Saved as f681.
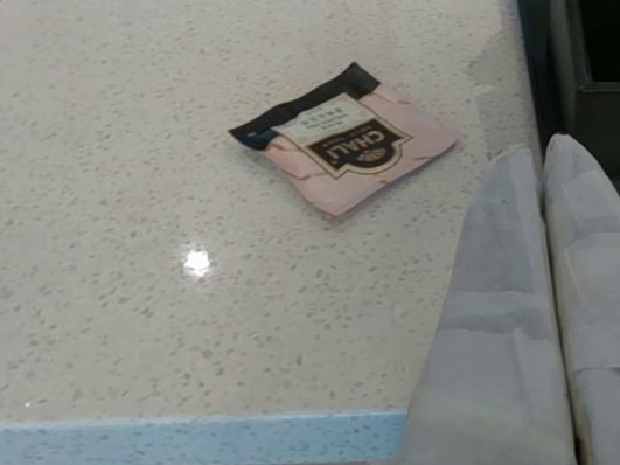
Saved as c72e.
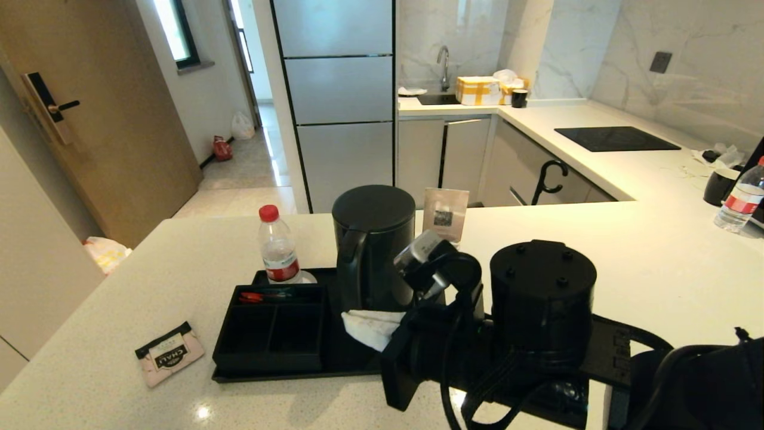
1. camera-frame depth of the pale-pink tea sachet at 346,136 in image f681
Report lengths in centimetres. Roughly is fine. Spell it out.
Thirty-nine centimetres.
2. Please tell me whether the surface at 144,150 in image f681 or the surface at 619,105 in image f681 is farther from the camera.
The surface at 144,150 in image f681.
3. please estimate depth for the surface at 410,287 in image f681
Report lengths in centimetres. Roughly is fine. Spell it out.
Thirty-three centimetres.
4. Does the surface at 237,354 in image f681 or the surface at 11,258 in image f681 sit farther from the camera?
The surface at 11,258 in image f681.
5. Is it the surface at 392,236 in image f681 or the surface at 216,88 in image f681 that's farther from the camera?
The surface at 216,88 in image f681.
